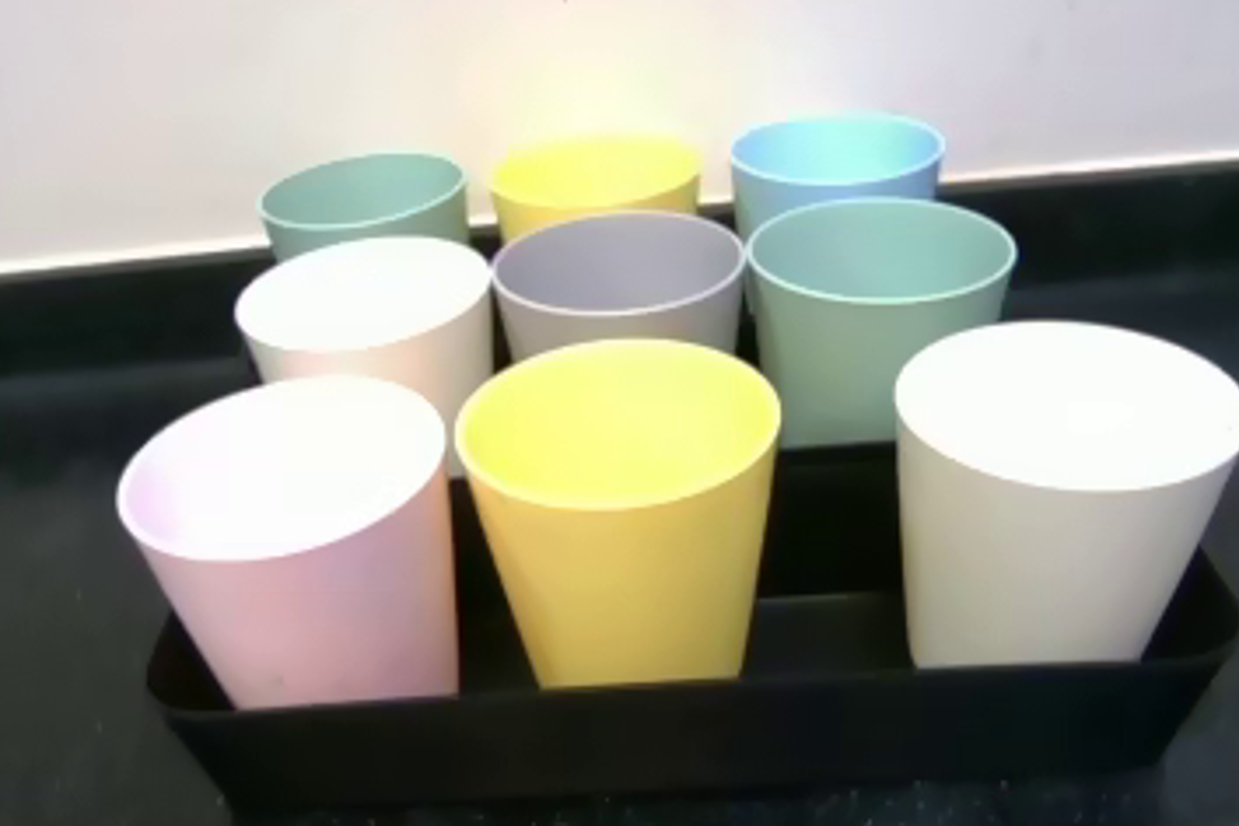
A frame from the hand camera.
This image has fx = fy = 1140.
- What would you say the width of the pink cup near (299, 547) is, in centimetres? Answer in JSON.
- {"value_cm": 6.6}
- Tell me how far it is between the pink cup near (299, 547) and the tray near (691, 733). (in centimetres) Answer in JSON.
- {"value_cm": 10.1}
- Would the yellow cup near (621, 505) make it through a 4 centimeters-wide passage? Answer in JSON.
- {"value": false}
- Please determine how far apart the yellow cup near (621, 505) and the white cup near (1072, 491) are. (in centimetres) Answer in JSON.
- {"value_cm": 9.2}
